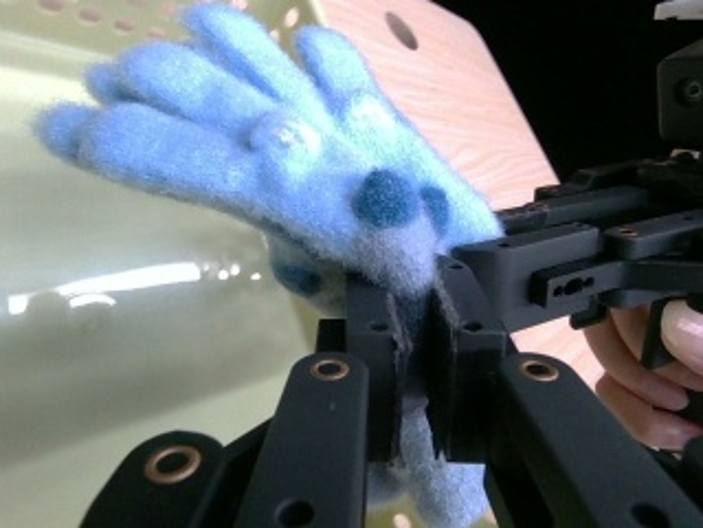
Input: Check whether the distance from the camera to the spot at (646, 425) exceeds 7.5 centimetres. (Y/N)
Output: Y.
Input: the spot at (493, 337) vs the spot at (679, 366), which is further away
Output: Between the spot at (493, 337) and the spot at (679, 366), the greater distance from the camera belongs to the spot at (679, 366).
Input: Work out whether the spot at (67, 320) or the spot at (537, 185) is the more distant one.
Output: Between the spot at (537, 185) and the spot at (67, 320), the one that lies farther from the camera is the spot at (537, 185).
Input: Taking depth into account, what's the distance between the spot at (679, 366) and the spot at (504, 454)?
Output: Straight-line distance, the spot at (679, 366) to the spot at (504, 454): 13.7 centimetres.
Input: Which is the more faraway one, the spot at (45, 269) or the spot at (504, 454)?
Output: From the camera's viewpoint, the farther of the spot at (45, 269) and the spot at (504, 454) is the spot at (45, 269).
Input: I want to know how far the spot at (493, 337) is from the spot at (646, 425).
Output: The distance separating the spot at (493, 337) and the spot at (646, 425) is roughly 15.4 centimetres.
